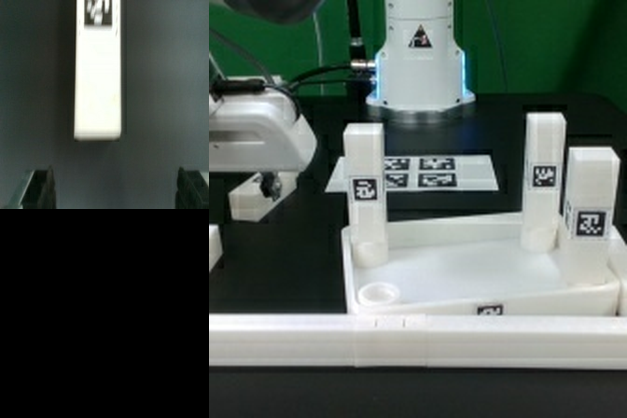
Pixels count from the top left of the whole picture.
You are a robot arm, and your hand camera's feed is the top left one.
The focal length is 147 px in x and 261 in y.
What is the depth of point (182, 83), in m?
0.136
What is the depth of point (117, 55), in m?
0.102
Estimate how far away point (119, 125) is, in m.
0.098
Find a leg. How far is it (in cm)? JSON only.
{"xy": [98, 79], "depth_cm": 10.0}
